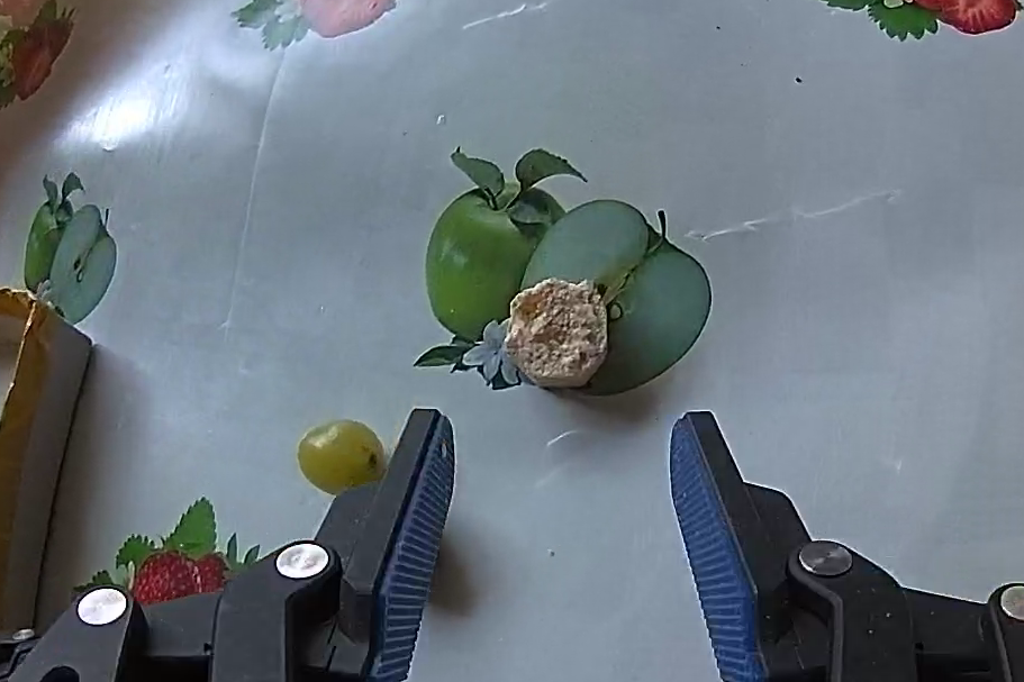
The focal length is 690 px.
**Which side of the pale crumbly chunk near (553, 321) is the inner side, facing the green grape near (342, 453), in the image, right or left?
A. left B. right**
A. left

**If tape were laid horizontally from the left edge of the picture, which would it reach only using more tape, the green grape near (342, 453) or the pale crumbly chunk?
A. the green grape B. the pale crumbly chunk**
B. the pale crumbly chunk

